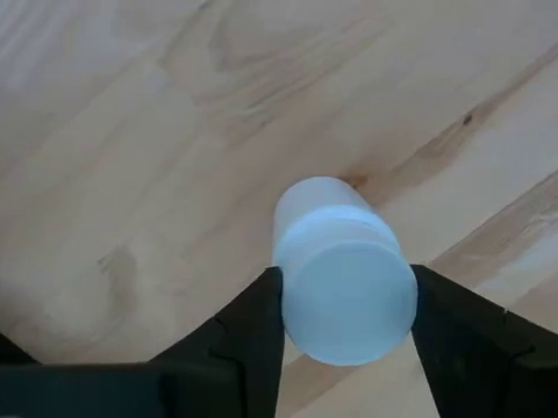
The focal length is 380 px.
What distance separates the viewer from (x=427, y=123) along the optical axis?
156mm

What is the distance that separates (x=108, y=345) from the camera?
17.8 cm

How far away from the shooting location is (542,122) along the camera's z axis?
0.520 feet

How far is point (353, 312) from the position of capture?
9.1 cm

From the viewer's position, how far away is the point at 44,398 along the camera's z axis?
37 mm

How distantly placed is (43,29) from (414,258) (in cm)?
17.5

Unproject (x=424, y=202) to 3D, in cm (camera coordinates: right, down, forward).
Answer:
(6.6, -0.3, 16.7)

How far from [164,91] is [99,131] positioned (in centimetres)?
3.0

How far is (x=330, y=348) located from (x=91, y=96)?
4.93 inches

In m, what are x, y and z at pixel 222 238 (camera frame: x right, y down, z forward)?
(-0.024, 0.013, 0.166)

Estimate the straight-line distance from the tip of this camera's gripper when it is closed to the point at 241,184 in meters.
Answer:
0.069

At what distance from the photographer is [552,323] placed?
19.2cm

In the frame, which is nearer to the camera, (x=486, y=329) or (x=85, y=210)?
(x=486, y=329)

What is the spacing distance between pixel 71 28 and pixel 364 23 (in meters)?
0.107

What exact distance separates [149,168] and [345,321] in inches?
4.06

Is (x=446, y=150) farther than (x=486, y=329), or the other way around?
(x=446, y=150)

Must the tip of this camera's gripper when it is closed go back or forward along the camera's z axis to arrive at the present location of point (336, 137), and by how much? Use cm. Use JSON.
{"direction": "forward", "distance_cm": 4.8}

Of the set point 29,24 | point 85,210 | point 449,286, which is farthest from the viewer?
point 85,210

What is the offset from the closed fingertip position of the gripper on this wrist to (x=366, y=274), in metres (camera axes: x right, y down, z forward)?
(0.003, -0.004, -0.018)

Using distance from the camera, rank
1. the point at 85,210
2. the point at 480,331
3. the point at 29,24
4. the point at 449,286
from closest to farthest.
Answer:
the point at 480,331 < the point at 449,286 < the point at 29,24 < the point at 85,210

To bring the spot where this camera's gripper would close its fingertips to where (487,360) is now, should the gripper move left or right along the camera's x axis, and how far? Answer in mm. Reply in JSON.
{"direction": "right", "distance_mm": 17}

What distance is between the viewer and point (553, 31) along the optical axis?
14.7cm

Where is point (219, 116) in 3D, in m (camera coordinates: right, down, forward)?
(-0.023, -0.036, 0.151)

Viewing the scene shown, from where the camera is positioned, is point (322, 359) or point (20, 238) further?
point (20, 238)

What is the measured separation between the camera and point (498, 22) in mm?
145

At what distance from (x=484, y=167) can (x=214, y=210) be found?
121 mm

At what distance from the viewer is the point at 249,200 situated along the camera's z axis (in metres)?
0.162
